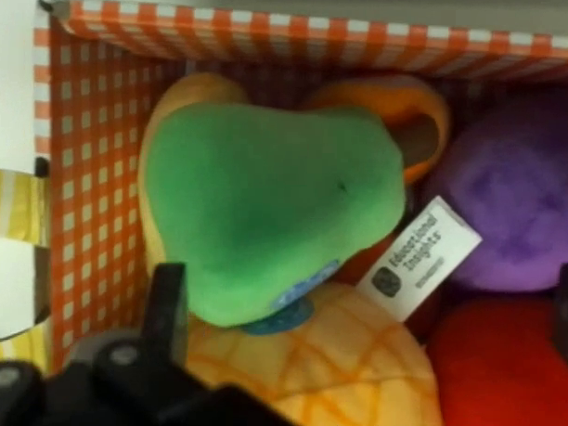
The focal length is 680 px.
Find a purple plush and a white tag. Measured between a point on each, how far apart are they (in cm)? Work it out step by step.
Purple plush: at (516, 187), depth ≈ 22.0 cm
White tag: at (418, 262), depth ≈ 23.7 cm
Difference in the image plane ≈ 3.8 cm
Depth difference = 23.7 - 22.0 = 1.7 cm
Straight-line distance = sqrt(difference in the image plane^2 + depth difference^2) = sqrt(3.8^2 + 1.7^2) = 4.2 cm
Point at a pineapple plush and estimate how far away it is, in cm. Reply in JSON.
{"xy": [336, 377], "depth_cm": 19.5}
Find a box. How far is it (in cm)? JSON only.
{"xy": [98, 168], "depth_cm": 23.9}
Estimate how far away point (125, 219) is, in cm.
26.4
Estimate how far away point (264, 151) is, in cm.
19.0
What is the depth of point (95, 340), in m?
0.255
